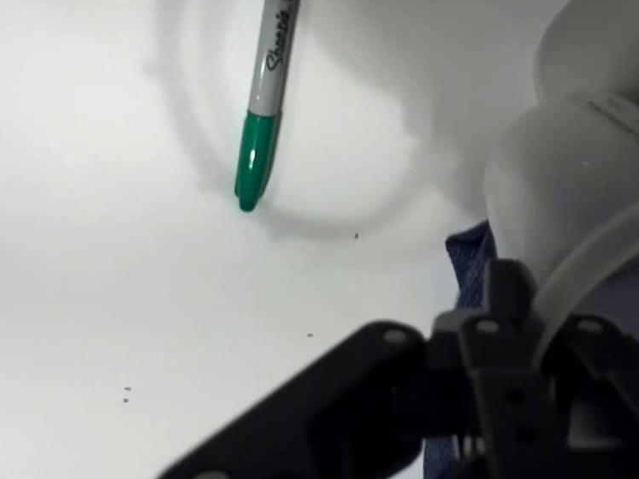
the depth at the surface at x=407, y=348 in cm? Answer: 11.7 cm
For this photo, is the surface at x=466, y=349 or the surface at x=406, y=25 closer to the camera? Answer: The surface at x=466, y=349
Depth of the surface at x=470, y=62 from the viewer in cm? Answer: 26.5 cm
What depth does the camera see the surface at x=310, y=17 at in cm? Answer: 26.0 cm
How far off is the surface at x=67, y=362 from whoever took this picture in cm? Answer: 38.3 cm
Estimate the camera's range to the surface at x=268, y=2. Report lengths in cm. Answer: 25.2 cm
